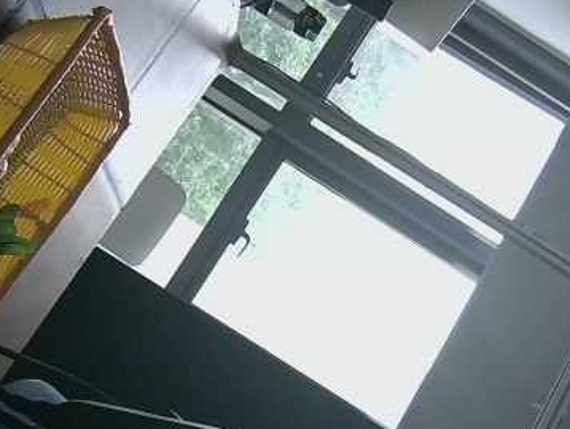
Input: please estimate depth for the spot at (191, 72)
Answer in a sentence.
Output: The z-distance from the camera to the spot at (191, 72) is 1.34 meters.
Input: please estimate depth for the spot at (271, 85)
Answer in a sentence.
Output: The z-distance from the camera to the spot at (271, 85) is 1.54 meters.
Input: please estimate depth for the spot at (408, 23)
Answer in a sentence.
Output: The z-distance from the camera to the spot at (408, 23) is 1.50 meters.
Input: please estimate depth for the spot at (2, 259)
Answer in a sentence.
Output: The z-distance from the camera to the spot at (2, 259) is 0.83 meters.
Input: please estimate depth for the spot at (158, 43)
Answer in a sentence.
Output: The z-distance from the camera to the spot at (158, 43) is 1.07 meters.
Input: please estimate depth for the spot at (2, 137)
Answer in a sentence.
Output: The z-distance from the camera to the spot at (2, 137) is 0.59 meters.
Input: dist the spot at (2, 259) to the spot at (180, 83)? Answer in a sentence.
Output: The spot at (2, 259) and the spot at (180, 83) sit about 0.58 meters from each other.
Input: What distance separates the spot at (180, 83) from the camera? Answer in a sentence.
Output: Seen from the camera, the spot at (180, 83) lies at a depth of 1.32 meters.
